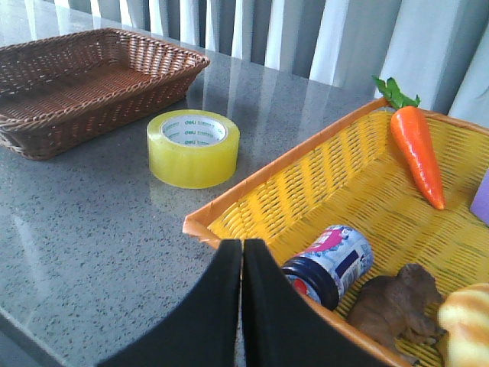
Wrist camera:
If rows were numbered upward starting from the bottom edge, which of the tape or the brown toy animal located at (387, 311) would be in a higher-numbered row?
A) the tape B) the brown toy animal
A
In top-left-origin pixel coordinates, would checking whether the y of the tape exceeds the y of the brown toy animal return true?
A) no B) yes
A
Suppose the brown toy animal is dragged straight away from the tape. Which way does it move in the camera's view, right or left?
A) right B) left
A
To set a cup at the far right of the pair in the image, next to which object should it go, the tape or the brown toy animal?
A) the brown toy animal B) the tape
A
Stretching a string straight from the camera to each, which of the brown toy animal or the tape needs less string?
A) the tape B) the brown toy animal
B
